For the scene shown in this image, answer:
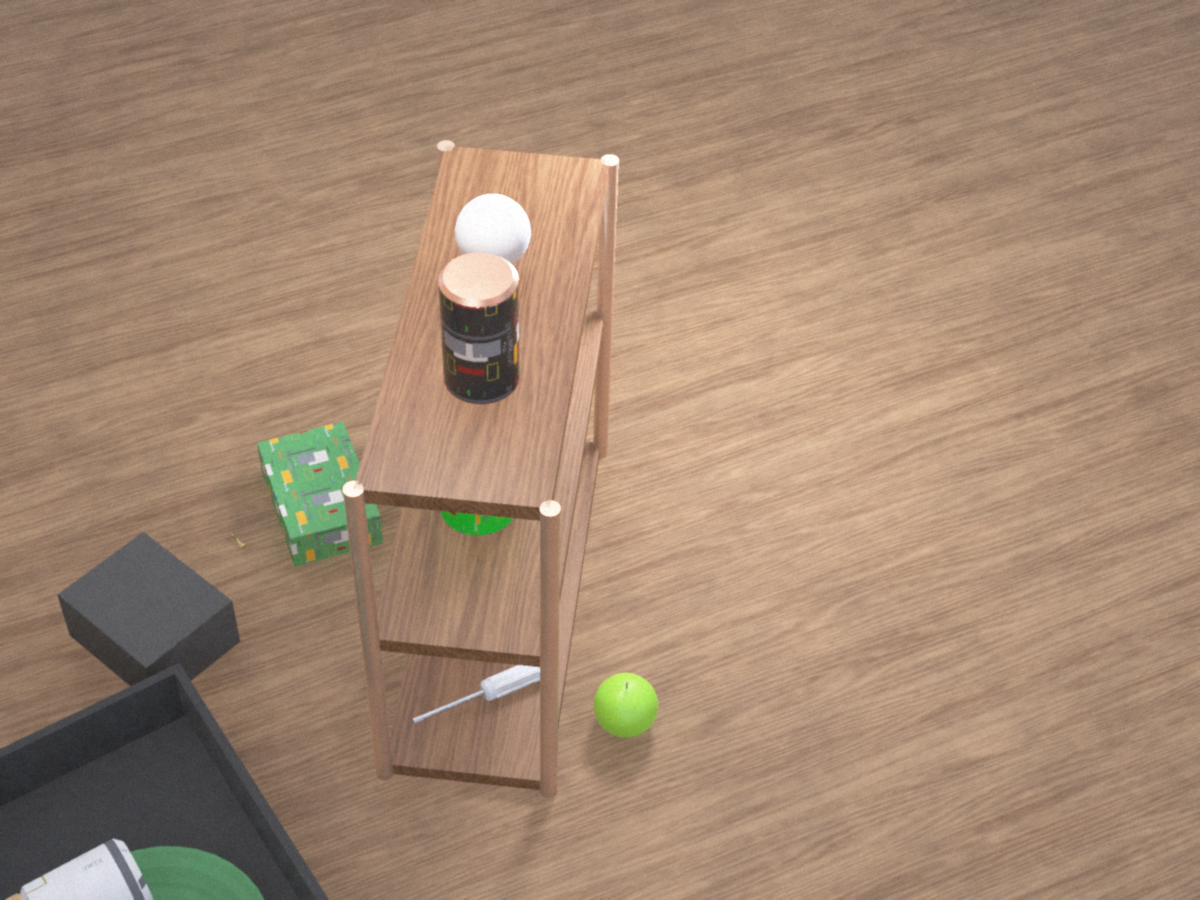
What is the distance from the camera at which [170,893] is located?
174.1 cm

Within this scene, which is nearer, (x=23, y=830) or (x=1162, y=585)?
(x=23, y=830)

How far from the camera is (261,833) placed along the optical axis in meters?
1.775

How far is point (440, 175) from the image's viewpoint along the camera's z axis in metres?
1.812

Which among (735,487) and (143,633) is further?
(735,487)

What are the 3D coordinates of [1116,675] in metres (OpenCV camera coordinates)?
(0.540, 0.236, 1.948)

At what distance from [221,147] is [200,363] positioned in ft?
1.361

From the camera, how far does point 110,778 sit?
1.831 m

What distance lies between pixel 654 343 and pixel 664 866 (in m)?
0.720

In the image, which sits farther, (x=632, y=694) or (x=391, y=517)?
(x=391, y=517)

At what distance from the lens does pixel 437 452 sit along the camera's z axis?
1.564 metres

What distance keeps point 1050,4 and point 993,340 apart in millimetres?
753

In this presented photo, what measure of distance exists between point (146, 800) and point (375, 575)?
1.147ft

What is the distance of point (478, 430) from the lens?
1.582 metres

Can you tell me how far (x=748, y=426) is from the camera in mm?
2180

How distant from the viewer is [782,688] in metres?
1.927

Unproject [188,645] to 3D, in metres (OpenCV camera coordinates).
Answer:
(-0.415, 0.197, 1.879)
